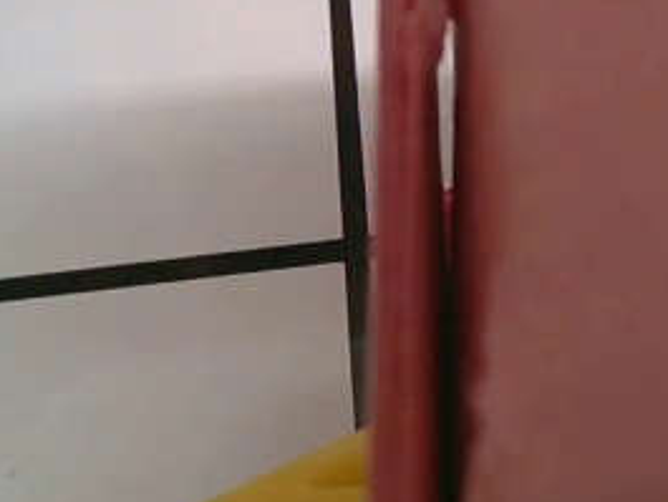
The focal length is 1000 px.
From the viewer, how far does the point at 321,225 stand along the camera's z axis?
0.499ft

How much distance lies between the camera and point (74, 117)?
17.0 centimetres

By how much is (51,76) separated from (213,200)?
0.04 metres

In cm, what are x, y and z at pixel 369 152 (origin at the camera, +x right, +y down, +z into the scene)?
(0.6, -1.5, 15.6)

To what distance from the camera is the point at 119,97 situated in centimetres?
17.1

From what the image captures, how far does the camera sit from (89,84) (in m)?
0.17

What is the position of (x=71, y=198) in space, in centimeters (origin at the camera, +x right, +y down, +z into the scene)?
(-4.0, -0.9, 16.1)

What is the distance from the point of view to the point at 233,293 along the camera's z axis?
148mm

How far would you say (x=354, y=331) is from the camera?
0.14 metres

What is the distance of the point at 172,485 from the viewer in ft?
0.44

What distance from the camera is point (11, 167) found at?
0.545 feet

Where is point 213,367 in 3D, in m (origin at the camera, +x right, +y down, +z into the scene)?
(-0.016, 0.015, 0.143)

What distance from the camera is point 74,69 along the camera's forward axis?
0.18 meters
